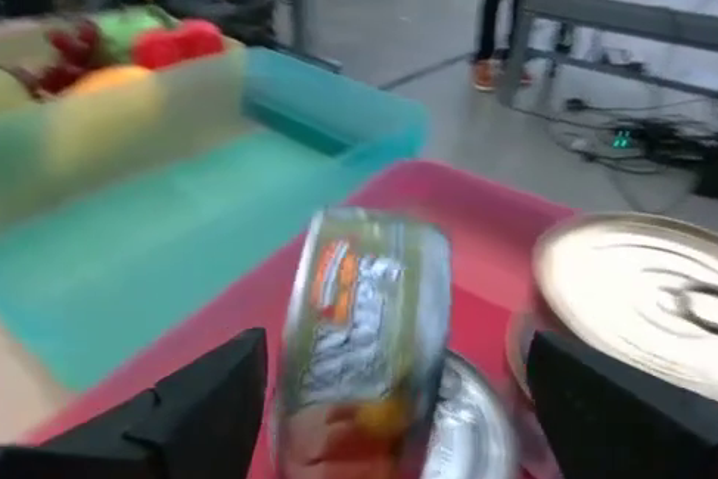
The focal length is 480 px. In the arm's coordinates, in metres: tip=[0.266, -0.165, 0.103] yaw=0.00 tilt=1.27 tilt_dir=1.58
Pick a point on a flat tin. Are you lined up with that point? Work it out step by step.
Flat tin: pixel (466, 456)
Where the gripper would land, going straight down: (395, 346)
Error right in the picture ≈ 0.027 m
Error up in the picture ≈ 0.012 m (measured in the arm's xy plane; from this camera angle, the point appears below the landing spot)
Picture right, in the arm's axes = (cos(yaw), sin(yaw)) = (cos(0.00), sin(0.00)) = (1.000, 0.000)
Picture up, in the arm's axes = (-sin(yaw), cos(yaw)) = (0.000, 1.000)
Move = error right × picture right + error up × picture up = 0.027 × (1.000, 0.000) + 0.012 × (0.000, 1.000) = (0.027, 0.012) m
Goal = tip + move = (0.266, -0.165) + (0.027, 0.012) = (0.293, -0.153) m
Distance to move = √(0.027² + 0.012²) = 0.030 m
Lined up (within 0.02 m)? 0.030 ≥ 0.02, so no
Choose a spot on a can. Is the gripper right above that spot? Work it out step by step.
Can: pixel (361, 352)
Where the gripper would land, going straight down: (395, 346)
Error right in the picture ≈ -0.007 m
Error up in the picture ≈ -0.005 m
Picture right, in the arm's axes = (cos(yaw), sin(yaw)) = (cos(0.00), sin(0.00)) = (1.000, 0.000)
Picture up, in the arm's axes = (-sin(yaw), cos(yaw)) = (0.000, 1.000)
Move = error right × picture right + error up × picture up = -0.007 × (1.000, 0.000) + (-0.005) × (0.000, 1.000) = (-0.007, -0.005) m
Goal = tip + move = (0.266, -0.165) + (-0.007, -0.005) = (0.259, -0.170) m
Distance to move = √((-0.007)² + (-0.005)²) = 0.009 m
Lined up (within 0.02 m)? 0.009 < 0.02, so yes
